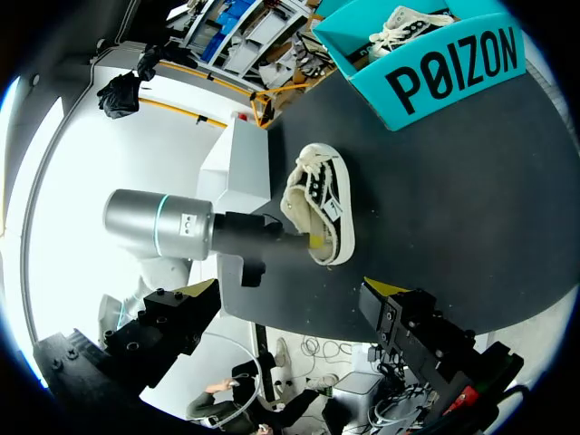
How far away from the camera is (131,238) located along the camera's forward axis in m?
0.21

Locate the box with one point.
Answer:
[444,68]

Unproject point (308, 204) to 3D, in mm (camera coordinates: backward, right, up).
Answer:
(-338, 30, 20)

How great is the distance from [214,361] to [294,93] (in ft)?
9.13

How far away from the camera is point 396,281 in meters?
0.26

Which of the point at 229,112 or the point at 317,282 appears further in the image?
the point at 229,112

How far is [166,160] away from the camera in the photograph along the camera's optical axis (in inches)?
58.45

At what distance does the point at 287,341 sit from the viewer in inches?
55.52

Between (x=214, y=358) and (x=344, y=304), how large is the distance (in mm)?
1611

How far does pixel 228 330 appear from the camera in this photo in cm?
142.7

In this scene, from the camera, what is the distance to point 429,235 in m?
0.24

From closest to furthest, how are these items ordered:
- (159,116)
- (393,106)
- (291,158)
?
1. (393,106)
2. (291,158)
3. (159,116)

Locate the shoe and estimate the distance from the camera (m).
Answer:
[325, 204], 0.317 m

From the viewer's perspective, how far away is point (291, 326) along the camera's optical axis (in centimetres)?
41.9

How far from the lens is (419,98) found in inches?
8.32

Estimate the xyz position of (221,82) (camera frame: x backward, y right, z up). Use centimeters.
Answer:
(-156.5, -73.9, 139.7)

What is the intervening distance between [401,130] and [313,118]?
0.881 ft

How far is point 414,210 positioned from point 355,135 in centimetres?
20.5
